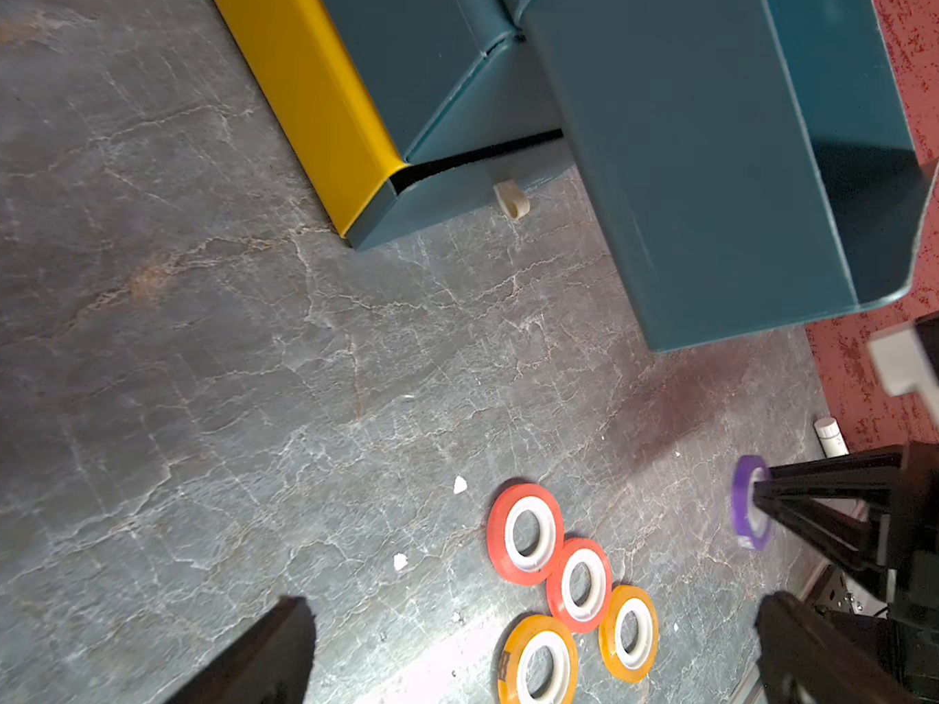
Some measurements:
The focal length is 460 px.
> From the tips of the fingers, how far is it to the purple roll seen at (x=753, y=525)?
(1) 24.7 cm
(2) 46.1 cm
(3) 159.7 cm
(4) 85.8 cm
(1)
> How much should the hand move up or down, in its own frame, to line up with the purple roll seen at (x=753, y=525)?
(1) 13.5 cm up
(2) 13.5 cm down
(2)
